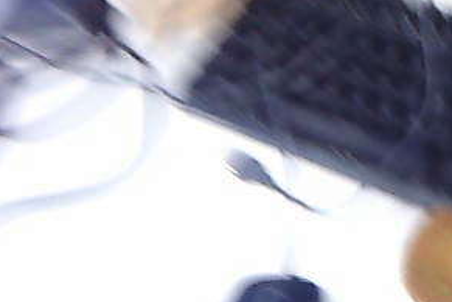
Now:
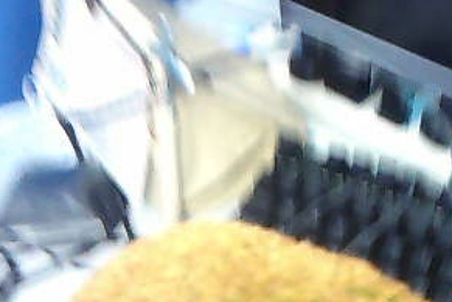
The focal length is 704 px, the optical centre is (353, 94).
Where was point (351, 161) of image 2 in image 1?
out of view
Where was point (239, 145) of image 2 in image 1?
out of view
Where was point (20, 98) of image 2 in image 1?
out of view
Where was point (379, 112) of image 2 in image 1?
out of view
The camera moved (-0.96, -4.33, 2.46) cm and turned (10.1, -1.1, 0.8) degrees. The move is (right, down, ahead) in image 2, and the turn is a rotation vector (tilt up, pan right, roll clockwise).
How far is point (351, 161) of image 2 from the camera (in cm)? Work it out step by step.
Match in image 1: out of view, so can't triangulate
Depth by eye ~ 49.1 cm
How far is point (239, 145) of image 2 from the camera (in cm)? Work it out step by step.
Match in image 1: out of view, so can't triangulate
Depth by eye ~ 48.8 cm
